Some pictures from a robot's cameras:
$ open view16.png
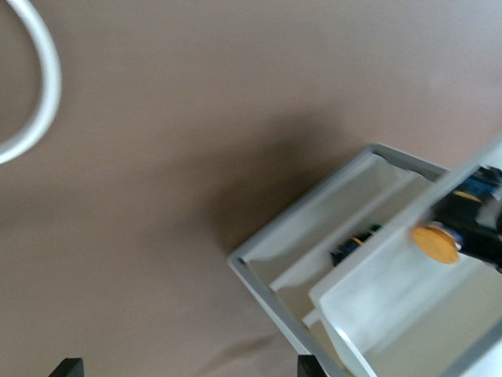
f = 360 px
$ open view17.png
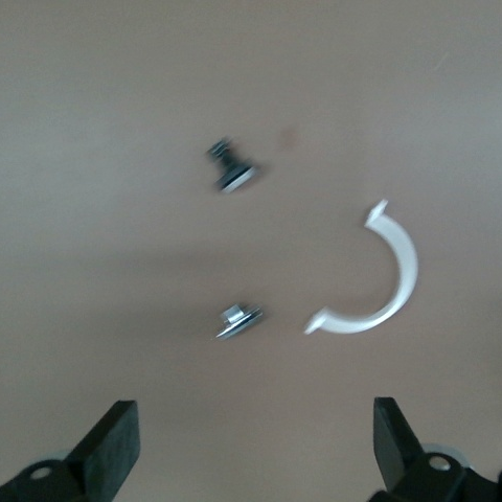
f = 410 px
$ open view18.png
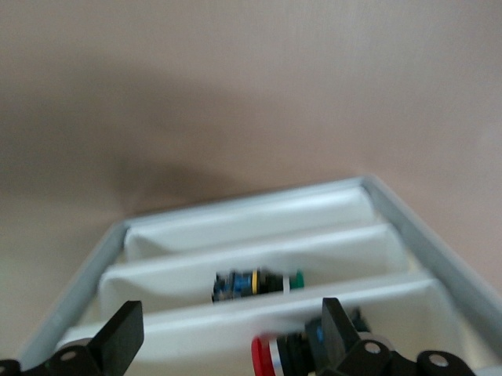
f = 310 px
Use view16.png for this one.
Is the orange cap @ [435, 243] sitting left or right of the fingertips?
right
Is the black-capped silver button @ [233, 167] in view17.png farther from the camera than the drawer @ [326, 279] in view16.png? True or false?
true
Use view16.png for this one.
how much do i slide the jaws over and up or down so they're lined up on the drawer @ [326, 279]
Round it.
right: 10 centimeters, then up: 0 centimeters
